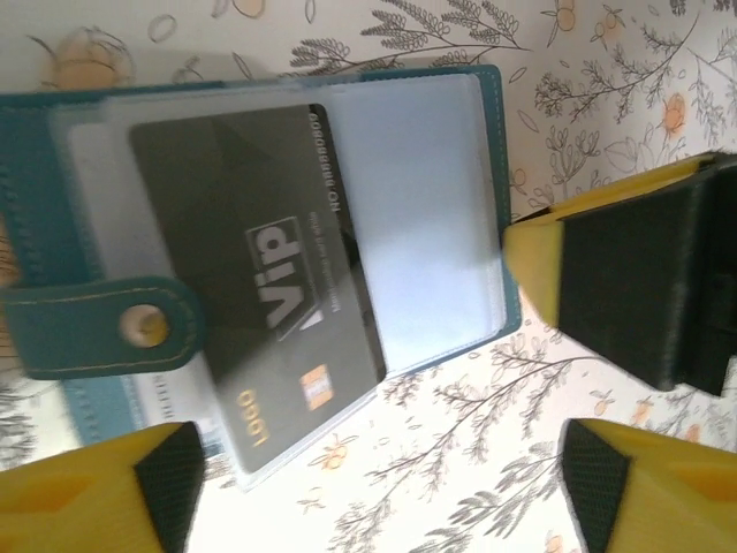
**Distance of the dark grey VIP credit card near (266, 312) from camera < 6 centimetres? (Y/N)**
N.

**Estimate the distance between the camera and the snap near (145, 326). (in cm) Number only.**
9.9

**Determine whether point (492, 32) is positioned farther from the camera than the teal-blue card holder near (33, 197). (Y/N)**
Y.

**What's the depth to point (16, 356)? (in cm) Number only.**
10.2

